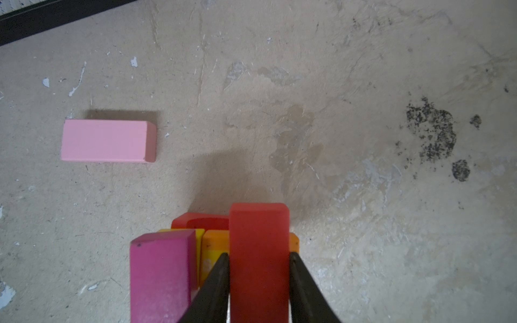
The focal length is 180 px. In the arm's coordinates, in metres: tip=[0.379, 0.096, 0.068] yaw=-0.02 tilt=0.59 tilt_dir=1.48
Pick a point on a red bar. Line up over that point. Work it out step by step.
Red bar: pixel (266, 237)
Going straight down, the gripper lands at: (255, 264)
Offset right in the picture: about 0.005 m
Offset up in the picture: about 0.016 m
Picture right, in the arm's axes = (cos(yaw), sin(yaw)) = (cos(-0.02), sin(-0.02)) = (1.000, -0.020)
Picture up, in the arm's axes = (-sin(yaw), cos(yaw)) = (0.020, 1.000)
Move = offset right * picture right + offset up * picture up = 0.005 * (1.000, -0.020) + 0.016 * (0.020, 1.000) = (0.005, 0.016) m
Goal = tip + move = (0.379, 0.096) + (0.005, 0.016) = (0.384, 0.112) m
Length of the move = sqrt(0.005^2 + 0.016^2) = 0.017 m
Lined up already (within 0.02 m)? 0.017 < 0.02, so yes
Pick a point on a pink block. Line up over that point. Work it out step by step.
Pink block: pixel (95, 140)
Going straight down, the gripper lands at: (255, 264)
Offset right in the picture: about -0.116 m
Offset up in the picture: about 0.071 m
Picture right, in the arm's axes = (cos(yaw), sin(yaw)) = (cos(-0.02), sin(-0.02)) = (1.000, -0.020)
Picture up, in the arm's axes = (-sin(yaw), cos(yaw)) = (0.020, 1.000)
Move = offset right * picture right + offset up * picture up = -0.116 * (1.000, -0.020) + 0.071 * (0.020, 1.000) = (-0.115, 0.073) m
Goal = tip + move = (0.379, 0.096) + (-0.115, 0.073) = (0.264, 0.169) m
Length of the move = sqrt((-0.115)^2 + 0.073^2) = 0.136 m
Lined up already (within 0.02 m)? 0.136 >= 0.02, so no
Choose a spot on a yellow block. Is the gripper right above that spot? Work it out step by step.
Yellow block: pixel (200, 231)
Going straight down, the gripper lands at: (255, 264)
Offset right in the picture: about -0.033 m
Offset up in the picture: about 0.012 m
Picture right, in the arm's axes = (cos(yaw), sin(yaw)) = (cos(-0.02), sin(-0.02)) = (1.000, -0.020)
Picture up, in the arm's axes = (-sin(yaw), cos(yaw)) = (0.020, 1.000)
Move = offset right * picture right + offset up * picture up = -0.033 * (1.000, -0.020) + 0.012 * (0.020, 1.000) = (-0.033, 0.013) m
Goal = tip + move = (0.379, 0.096) + (-0.033, 0.013) = (0.346, 0.109) m
Length of the move = sqrt((-0.033)^2 + 0.013^2) = 0.035 m
Lined up (within 0.02 m)? 0.035 >= 0.02, so no
